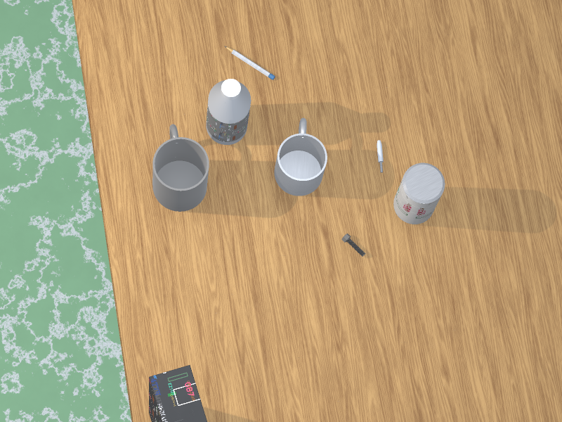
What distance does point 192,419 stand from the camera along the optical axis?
8.689 feet

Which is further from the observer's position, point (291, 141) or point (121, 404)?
point (121, 404)

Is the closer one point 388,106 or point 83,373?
point 388,106

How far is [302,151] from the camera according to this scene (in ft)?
10.038

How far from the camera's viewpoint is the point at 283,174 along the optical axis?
2978 millimetres

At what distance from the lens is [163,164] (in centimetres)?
302.6

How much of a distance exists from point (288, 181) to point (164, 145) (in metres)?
0.206

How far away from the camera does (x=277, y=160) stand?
298.3 cm

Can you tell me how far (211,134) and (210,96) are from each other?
0.110 m

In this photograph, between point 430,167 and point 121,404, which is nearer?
point 430,167

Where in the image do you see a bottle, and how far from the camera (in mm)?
(227,112), 2933 mm

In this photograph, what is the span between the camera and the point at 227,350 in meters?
2.961

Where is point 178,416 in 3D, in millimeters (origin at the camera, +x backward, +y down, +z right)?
(-2648, 286, -143)

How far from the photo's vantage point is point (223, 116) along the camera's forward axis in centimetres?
294.0

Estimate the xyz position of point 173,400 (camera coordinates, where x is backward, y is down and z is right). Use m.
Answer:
(-2.654, 0.264, -0.150)

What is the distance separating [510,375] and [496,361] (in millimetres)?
30

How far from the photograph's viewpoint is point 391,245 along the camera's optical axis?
119.23 inches

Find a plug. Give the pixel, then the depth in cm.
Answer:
(380, 155), 306.2 cm

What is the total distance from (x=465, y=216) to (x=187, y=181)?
0.449 metres
